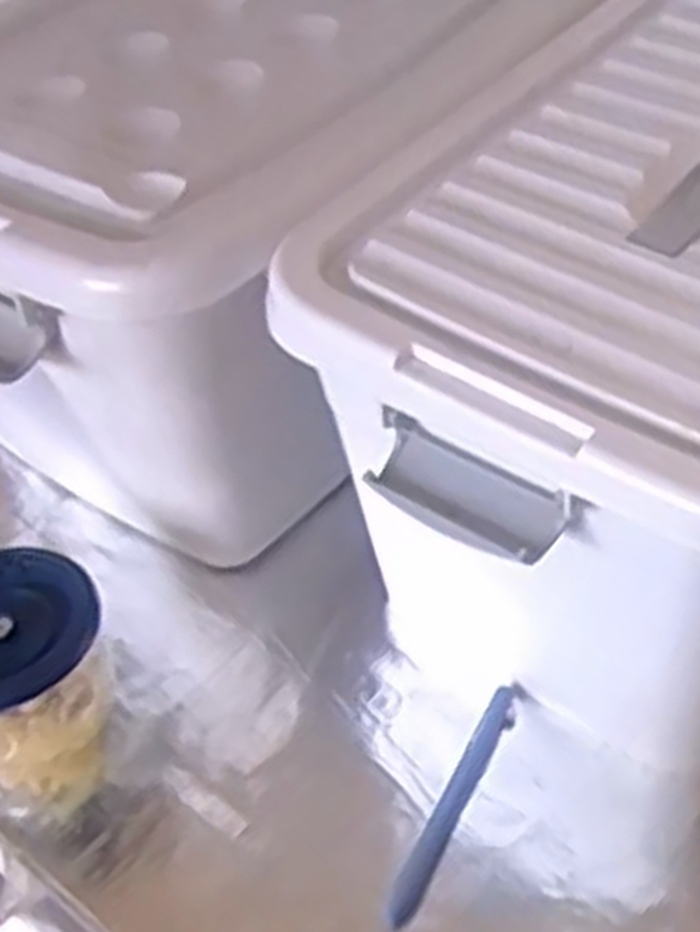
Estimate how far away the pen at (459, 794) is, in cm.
62.4
